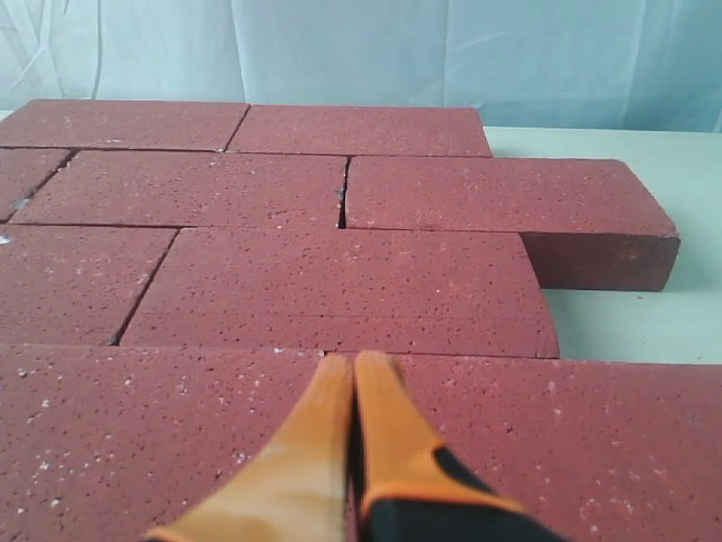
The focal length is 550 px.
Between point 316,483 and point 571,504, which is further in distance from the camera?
point 571,504

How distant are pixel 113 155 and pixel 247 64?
26.7 centimetres

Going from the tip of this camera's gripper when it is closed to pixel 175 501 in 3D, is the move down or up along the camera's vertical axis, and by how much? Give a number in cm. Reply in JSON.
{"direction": "down", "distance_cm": 7.3}

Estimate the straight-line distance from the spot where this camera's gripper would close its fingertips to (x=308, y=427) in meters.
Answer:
0.04

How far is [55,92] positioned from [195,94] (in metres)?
0.19

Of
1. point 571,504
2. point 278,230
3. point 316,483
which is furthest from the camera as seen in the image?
point 278,230

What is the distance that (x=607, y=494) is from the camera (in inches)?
9.24

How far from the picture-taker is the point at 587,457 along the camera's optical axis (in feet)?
0.81

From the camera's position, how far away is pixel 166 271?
355 mm

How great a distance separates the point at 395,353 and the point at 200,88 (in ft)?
1.81

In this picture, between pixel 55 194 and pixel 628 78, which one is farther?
pixel 628 78

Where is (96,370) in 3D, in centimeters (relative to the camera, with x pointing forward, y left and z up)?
(28.6, 13.4, -6.4)

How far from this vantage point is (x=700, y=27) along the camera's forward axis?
2.021 feet

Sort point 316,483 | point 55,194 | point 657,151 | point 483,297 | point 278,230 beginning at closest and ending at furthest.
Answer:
point 316,483
point 483,297
point 278,230
point 55,194
point 657,151

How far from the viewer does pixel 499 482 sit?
238 mm

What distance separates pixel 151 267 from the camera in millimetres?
360

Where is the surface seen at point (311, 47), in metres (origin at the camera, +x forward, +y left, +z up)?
(0.681, 0.057, 0.242)

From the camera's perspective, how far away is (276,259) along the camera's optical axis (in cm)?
36.5

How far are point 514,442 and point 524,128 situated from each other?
48.9cm

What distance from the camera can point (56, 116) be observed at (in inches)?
22.20

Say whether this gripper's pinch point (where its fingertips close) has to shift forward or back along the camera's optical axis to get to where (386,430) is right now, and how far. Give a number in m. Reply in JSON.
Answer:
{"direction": "back", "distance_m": 0.035}

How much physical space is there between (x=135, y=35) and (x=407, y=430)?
73.3 cm

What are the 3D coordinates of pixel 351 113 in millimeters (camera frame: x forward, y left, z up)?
(573, 7, 137)

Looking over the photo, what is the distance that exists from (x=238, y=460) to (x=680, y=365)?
227 millimetres

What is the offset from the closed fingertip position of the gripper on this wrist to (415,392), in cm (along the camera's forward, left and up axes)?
(15.6, -2.9, -4.1)

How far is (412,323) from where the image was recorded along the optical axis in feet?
1.04
